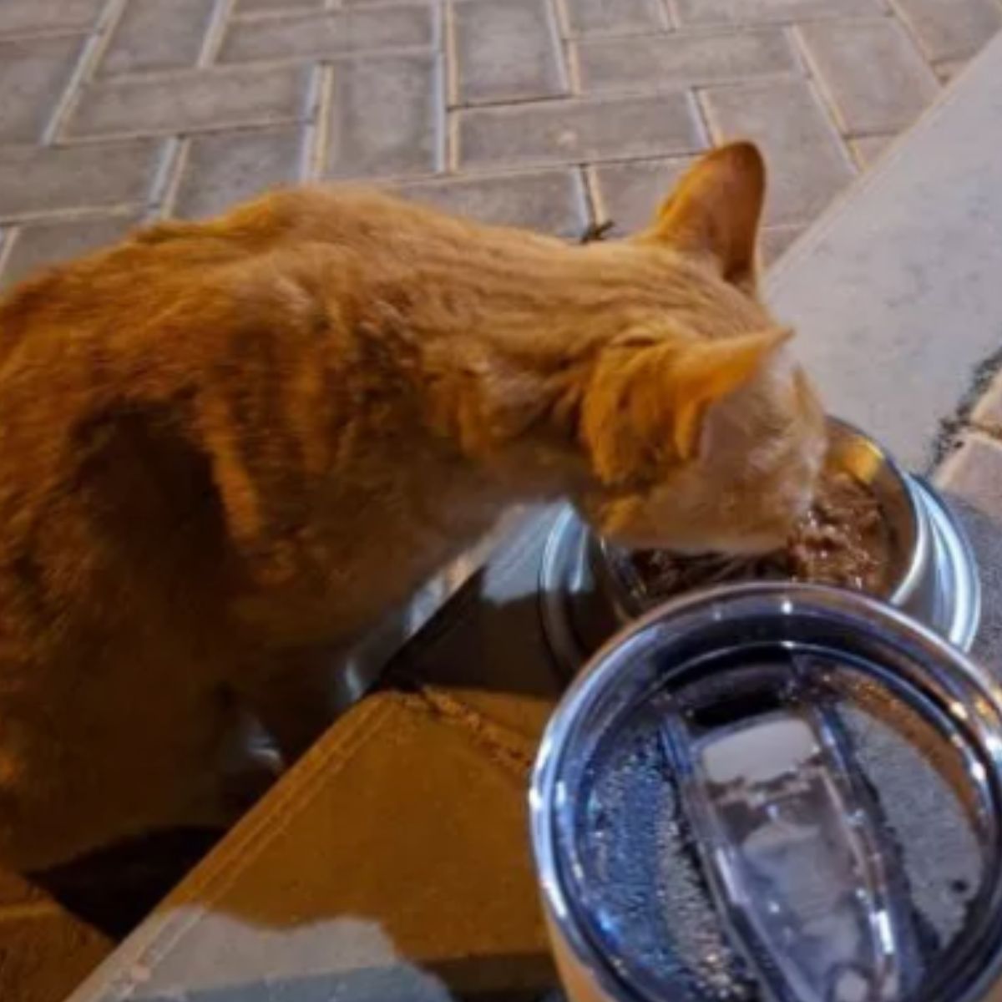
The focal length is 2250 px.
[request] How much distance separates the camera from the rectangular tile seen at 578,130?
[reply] 5.4 feet.
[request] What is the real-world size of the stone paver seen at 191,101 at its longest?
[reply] 0.6 feet.
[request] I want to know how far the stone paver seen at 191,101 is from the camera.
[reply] 5.7 feet.
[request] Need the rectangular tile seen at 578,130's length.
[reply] 0.6 feet.
